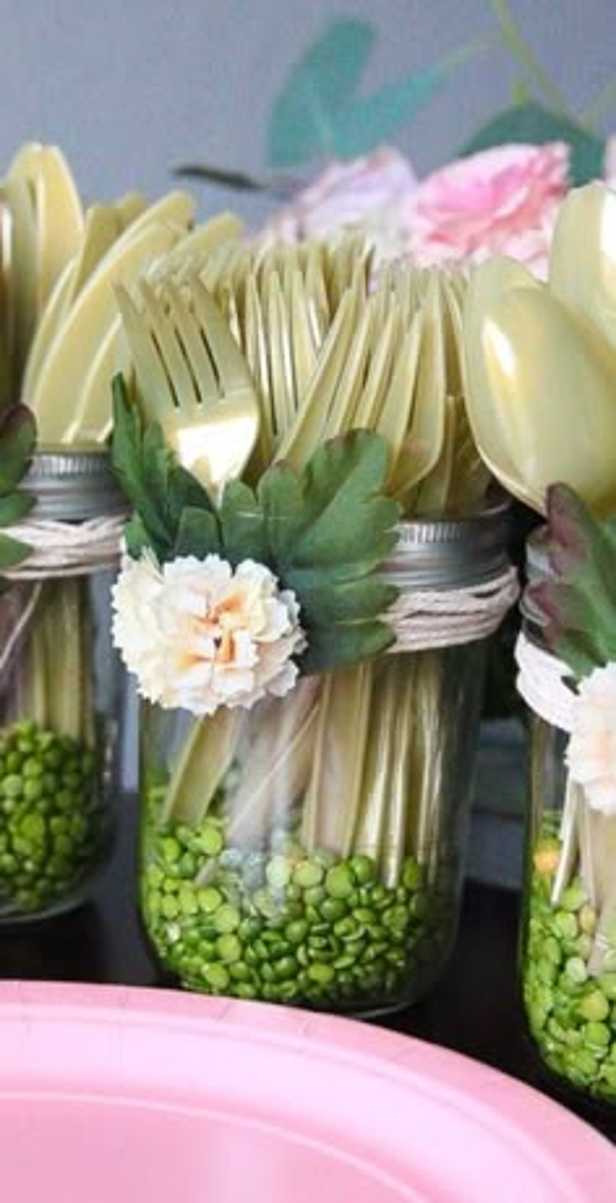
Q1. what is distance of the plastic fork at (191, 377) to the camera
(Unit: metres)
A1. Maybe 0.709 m.

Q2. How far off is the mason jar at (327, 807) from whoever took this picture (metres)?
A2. The mason jar at (327, 807) sits about 0.727 m away.

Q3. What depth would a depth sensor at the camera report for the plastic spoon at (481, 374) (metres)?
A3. About 0.669 m from the camera.

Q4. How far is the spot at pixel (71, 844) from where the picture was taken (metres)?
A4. It's roughly 0.790 m from the lens.

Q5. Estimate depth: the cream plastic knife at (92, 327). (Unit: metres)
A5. It's roughly 0.769 m from the lens.

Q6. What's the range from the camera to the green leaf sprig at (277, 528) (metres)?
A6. Somewhere near 0.695 m.

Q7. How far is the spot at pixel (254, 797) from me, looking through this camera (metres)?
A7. 0.728 m, roughly.

